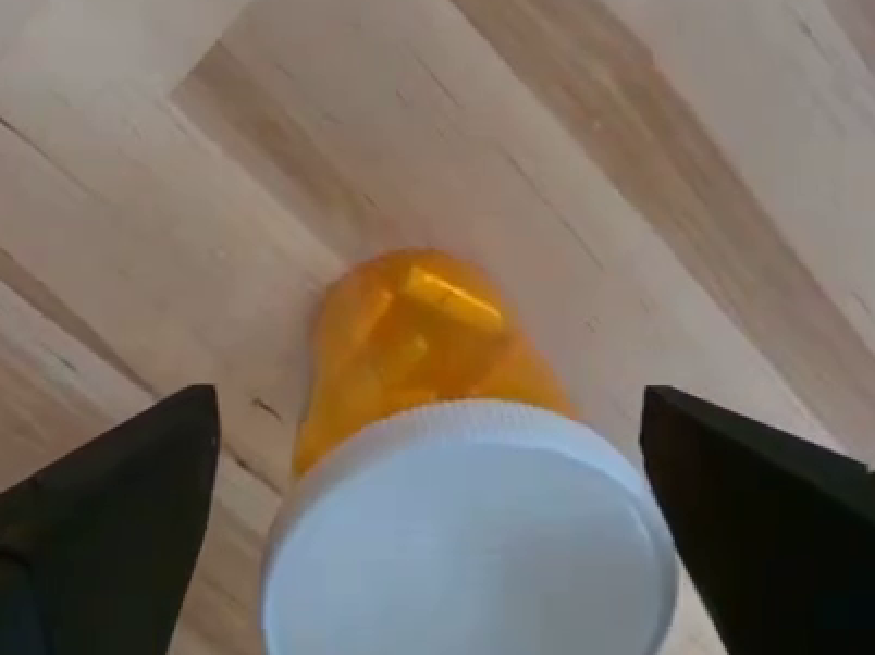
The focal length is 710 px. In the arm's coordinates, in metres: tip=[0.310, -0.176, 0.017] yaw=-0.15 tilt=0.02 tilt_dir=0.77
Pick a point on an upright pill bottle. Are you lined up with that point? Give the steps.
Upright pill bottle: at (440, 475)
Going straight down, the gripper lands at: (443, 410)
Gap right in the image: about -0.005 m
Gap up in the image: about 0.014 m (measured parallel to the ground, though from here the point appears below the landing spot)
Image right, in the arm's axes = (cos(yaw), sin(yaw)) = (cos(-0.15), sin(-0.15)) = (0.989, -0.149)
Image up, in the arm's axes = (-sin(yaw), cos(yaw)) = (0.149, 0.989)
Move = gap right * image right + gap up * image up = -0.005 * (0.989, -0.149) + 0.014 * (0.149, 0.989) = (-0.003, 0.015) m
Target = tip + move = (0.310, -0.176) + (-0.003, 0.015) = (0.307, -0.161) m
Distance to move = sqrt((-0.003)^2 + 0.015^2) = 0.015 m
Lined up (within 0.02 m)? 0.015 < 0.02, so yes
